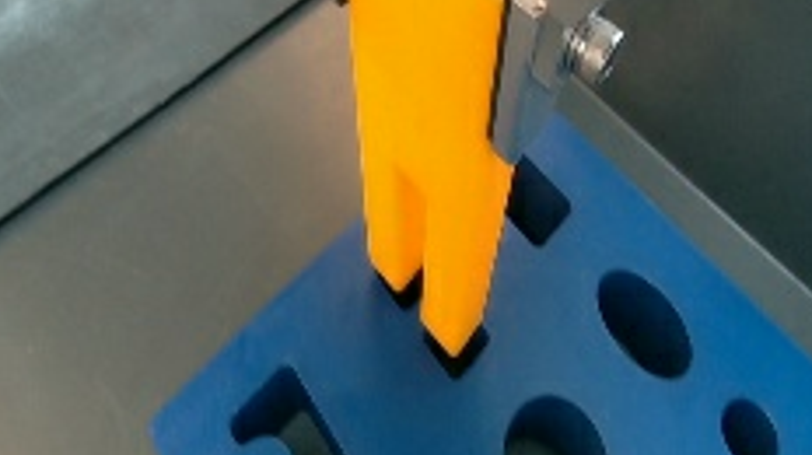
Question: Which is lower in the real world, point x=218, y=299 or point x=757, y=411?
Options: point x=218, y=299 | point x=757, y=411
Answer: point x=218, y=299

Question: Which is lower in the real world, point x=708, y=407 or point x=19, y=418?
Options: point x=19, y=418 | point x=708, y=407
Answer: point x=19, y=418

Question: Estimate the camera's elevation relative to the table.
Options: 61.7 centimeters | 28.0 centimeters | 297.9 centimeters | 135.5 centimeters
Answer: 28.0 centimeters

